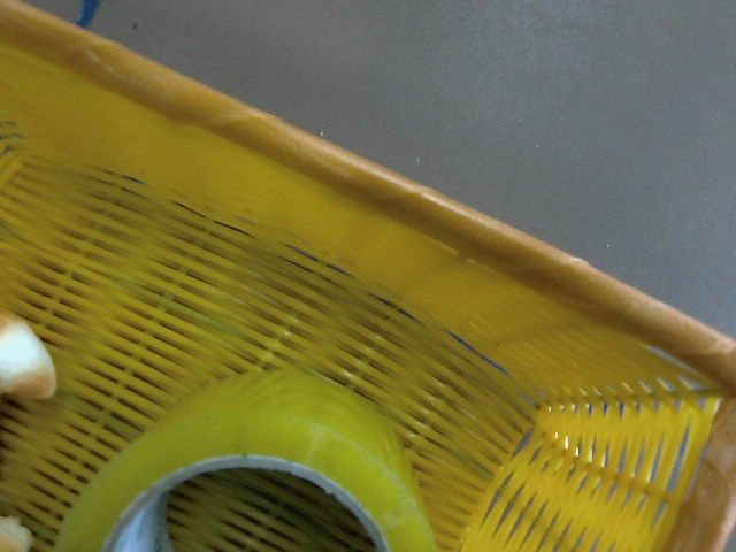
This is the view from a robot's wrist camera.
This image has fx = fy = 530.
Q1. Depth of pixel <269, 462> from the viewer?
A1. 5.6 in

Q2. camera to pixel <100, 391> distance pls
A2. 7.7 in

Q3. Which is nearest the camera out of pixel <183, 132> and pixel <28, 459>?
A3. pixel <183, 132>

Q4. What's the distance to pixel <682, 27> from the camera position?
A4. 8.0 in

